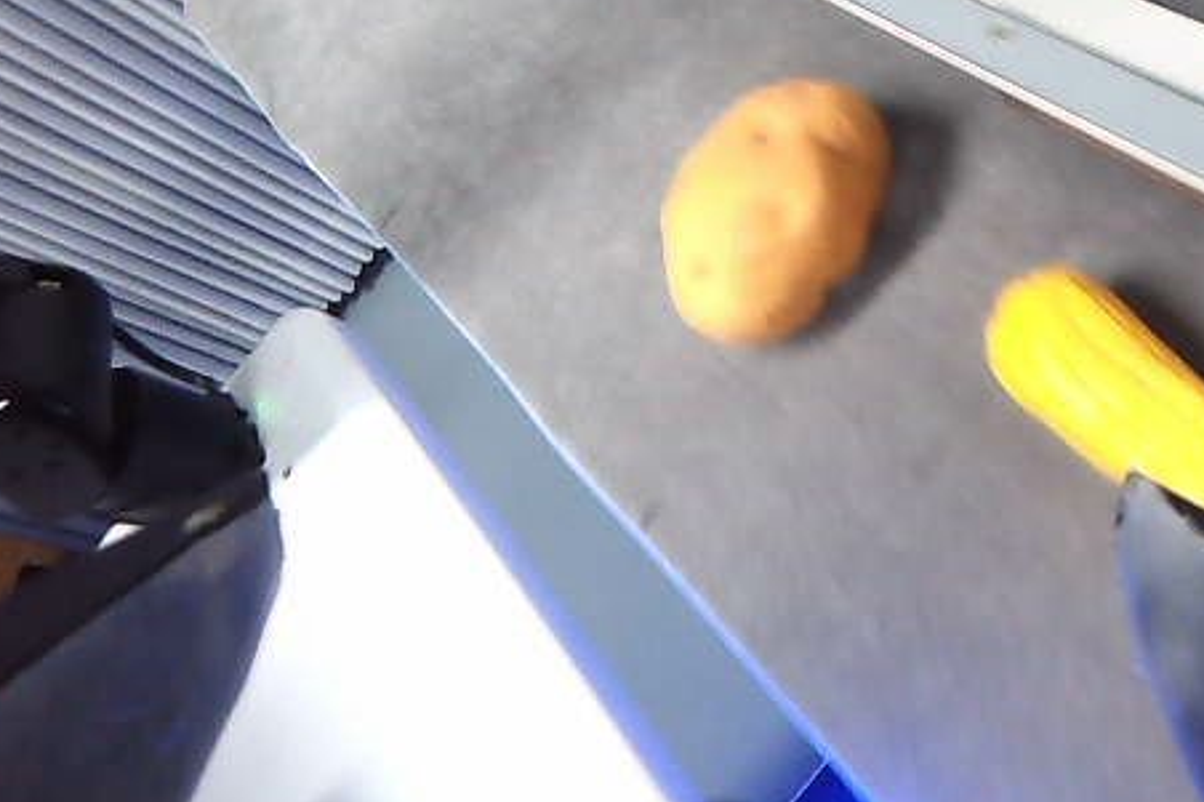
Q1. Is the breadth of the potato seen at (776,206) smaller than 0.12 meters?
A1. yep

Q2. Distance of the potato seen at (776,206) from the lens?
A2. 36.9 centimeters

